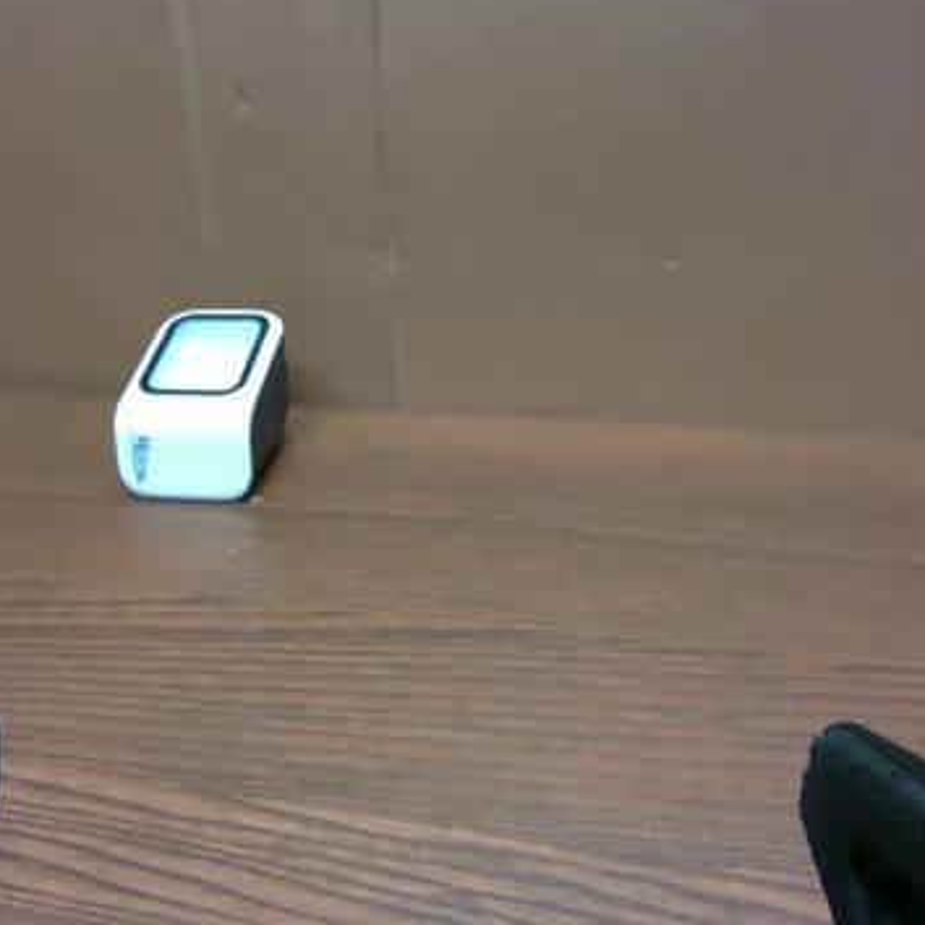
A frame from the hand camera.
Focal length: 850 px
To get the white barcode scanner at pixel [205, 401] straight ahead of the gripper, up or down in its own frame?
Down.
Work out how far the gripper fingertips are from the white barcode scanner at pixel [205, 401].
44.2 cm.
